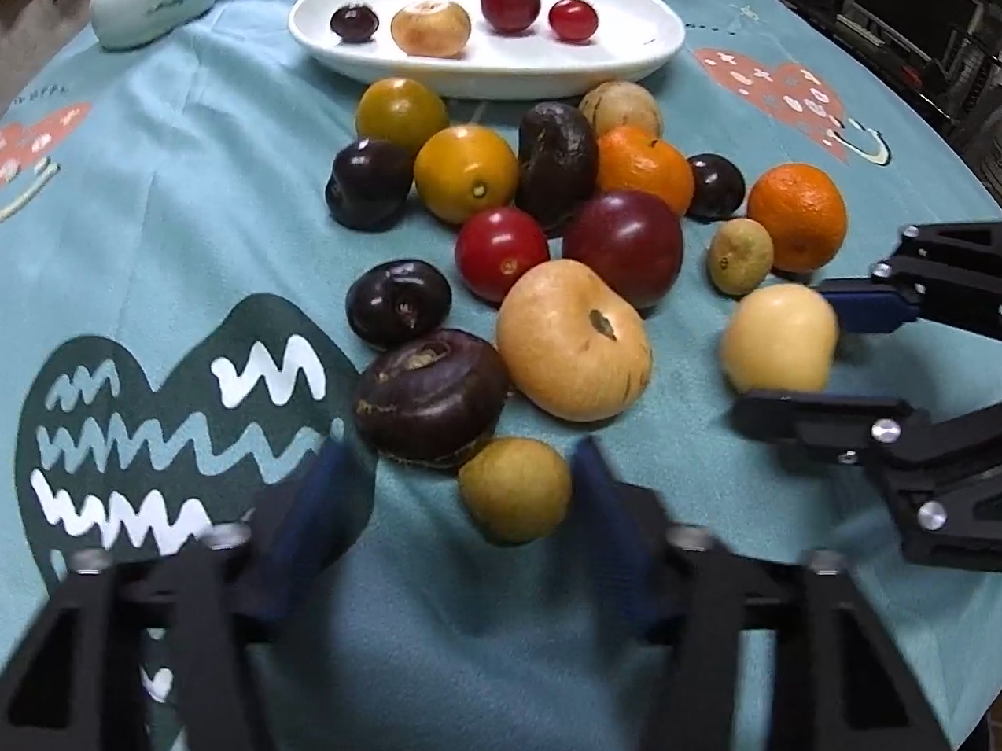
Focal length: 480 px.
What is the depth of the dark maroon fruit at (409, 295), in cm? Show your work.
Actual span ≈ 3.1 cm
Opposite edges: (348, 323), (447, 279)
Span in the image = √((447 − 348)² + (323 − 279)²) = 108 px
Distance from the camera = focal length × actual span ÷ span in the image = 480 × 3.1 ÷ 108 = 13.8 cm
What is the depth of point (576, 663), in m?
0.094
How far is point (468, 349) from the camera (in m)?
0.119
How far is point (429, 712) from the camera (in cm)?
8.5
